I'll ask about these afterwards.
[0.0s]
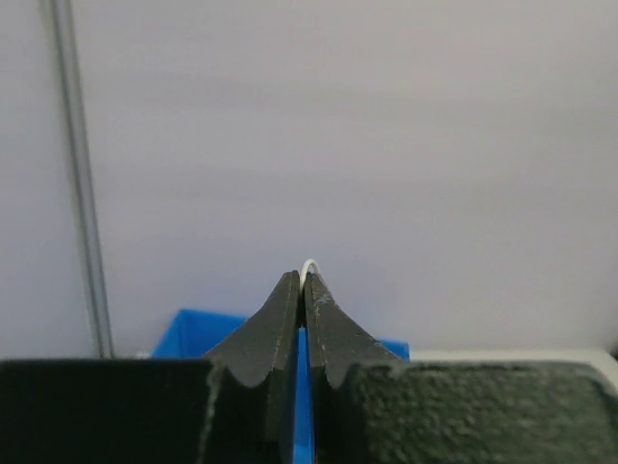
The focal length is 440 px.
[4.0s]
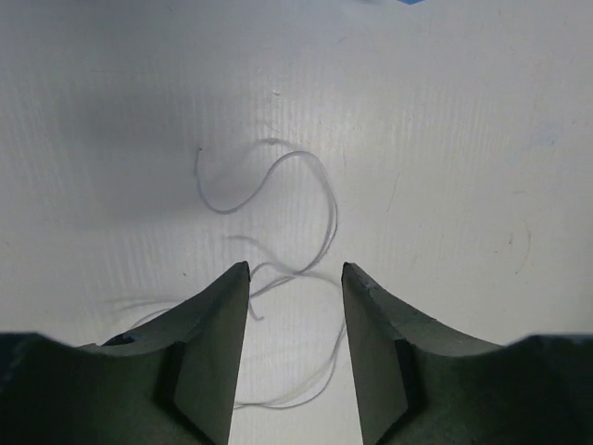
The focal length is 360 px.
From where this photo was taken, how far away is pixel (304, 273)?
It's 8.3 inches away.
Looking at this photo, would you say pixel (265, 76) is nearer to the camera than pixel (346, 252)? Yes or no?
yes
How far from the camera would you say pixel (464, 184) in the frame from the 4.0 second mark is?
8.7 inches or so.
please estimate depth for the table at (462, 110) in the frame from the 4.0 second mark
It's roughly 8.0 inches from the lens.
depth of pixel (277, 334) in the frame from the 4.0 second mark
Depth: 8.7 inches.
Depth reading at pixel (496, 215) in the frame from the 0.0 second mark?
Depth: 34.3 inches.
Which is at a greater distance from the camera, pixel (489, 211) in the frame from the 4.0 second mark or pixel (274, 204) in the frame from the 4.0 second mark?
Pixel (489, 211) in the frame from the 4.0 second mark is the more distant one.
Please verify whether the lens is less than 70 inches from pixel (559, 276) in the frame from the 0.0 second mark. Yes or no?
yes
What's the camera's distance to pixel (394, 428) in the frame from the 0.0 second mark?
Estimated at 1.2 inches.
